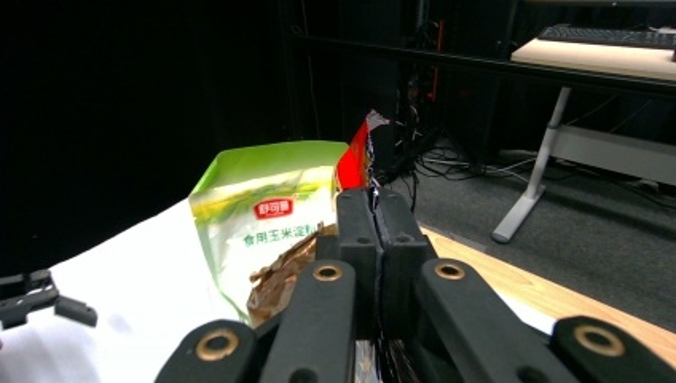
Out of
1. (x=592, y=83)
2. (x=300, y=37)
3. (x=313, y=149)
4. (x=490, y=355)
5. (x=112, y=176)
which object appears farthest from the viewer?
(x=300, y=37)

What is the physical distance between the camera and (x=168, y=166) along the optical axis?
50.44 inches

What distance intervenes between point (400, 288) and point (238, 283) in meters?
0.275

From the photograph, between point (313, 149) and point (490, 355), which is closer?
point (490, 355)

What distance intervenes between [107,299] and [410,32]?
163.4cm

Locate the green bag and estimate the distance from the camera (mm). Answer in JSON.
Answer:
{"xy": [263, 216], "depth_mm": 337}

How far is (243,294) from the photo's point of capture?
1.049 feet

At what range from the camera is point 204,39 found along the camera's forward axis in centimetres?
122.4

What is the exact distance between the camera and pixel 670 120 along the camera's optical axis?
146.9cm

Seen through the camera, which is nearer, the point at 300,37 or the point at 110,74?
the point at 110,74

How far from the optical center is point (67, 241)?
43.60 inches

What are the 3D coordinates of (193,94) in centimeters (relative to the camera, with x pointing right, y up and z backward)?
(-52.6, 35.3, -126.6)

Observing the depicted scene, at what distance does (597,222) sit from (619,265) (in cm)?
25.8

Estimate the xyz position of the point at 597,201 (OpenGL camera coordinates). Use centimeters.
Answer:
(123.8, -5.0, -164.0)

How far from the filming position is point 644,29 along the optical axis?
1.210 meters

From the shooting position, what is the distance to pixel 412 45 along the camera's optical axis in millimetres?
1686

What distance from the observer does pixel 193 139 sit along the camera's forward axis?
132.2 centimetres

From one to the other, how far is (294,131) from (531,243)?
3.655 feet
